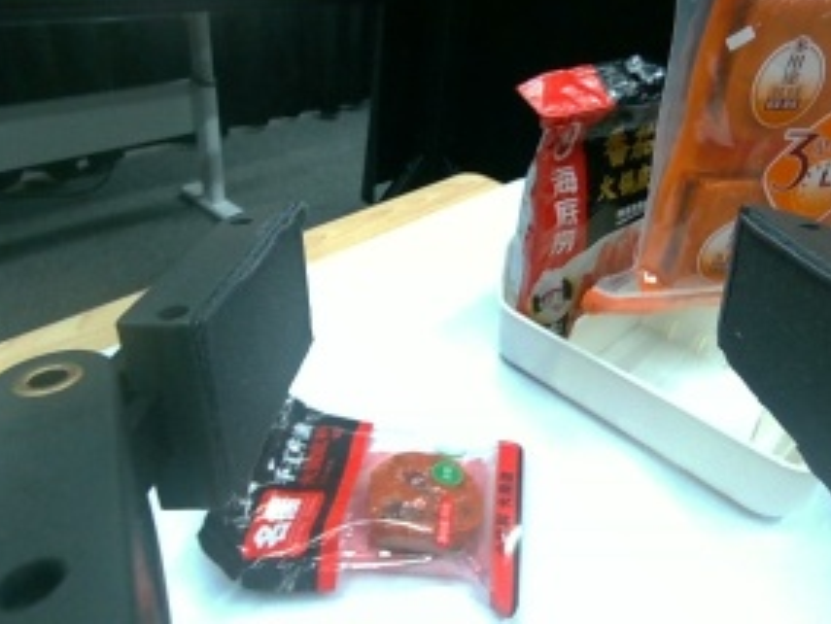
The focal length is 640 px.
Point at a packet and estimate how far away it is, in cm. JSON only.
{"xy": [593, 100], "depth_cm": 36.1}
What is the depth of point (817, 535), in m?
0.358
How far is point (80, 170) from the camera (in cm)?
200.5
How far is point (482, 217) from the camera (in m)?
0.653
